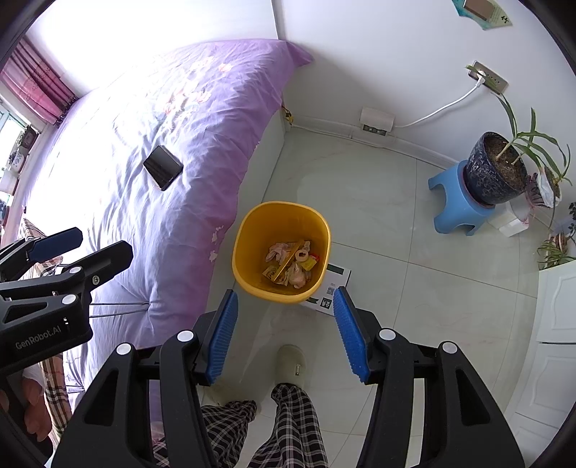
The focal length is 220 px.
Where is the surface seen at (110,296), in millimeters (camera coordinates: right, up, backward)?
(-434, -147, -401)

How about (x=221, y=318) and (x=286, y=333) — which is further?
(x=286, y=333)

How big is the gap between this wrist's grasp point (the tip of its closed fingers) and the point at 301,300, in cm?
33.9

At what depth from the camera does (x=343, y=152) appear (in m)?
0.97

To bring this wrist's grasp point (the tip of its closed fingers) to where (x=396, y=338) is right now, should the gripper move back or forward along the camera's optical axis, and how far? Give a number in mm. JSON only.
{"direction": "back", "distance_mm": 54}

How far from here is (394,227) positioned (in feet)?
2.79

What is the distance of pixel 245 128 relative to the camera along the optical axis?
1.705 feet

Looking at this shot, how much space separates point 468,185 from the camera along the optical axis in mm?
600

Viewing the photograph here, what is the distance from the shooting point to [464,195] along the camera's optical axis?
614 millimetres

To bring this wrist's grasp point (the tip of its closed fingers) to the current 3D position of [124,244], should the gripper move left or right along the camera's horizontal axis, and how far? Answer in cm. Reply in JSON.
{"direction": "left", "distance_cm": 10.1}

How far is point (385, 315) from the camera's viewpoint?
0.76 m

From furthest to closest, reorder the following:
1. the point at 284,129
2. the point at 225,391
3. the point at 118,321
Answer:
the point at 284,129, the point at 225,391, the point at 118,321

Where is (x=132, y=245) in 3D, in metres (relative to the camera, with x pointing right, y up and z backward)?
(-0.351, -0.019, -0.414)

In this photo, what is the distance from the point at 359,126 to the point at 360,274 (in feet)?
2.17

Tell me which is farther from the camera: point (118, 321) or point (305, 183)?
point (305, 183)

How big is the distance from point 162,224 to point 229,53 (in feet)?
2.02

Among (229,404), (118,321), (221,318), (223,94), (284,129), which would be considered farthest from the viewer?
(284,129)

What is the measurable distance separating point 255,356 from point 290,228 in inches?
20.71

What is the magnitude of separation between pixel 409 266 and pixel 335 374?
51.6cm

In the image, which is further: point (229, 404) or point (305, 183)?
point (305, 183)

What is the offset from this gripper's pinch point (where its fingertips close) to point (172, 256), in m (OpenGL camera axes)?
(-0.236, -0.004, -0.282)

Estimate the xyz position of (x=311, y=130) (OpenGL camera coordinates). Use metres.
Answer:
(0.121, 0.533, -1.016)

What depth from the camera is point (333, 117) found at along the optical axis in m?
0.89

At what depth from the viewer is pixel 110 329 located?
0.37 metres

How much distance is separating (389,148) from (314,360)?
3.298ft

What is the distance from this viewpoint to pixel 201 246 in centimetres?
46.4

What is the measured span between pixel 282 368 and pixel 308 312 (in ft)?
0.78
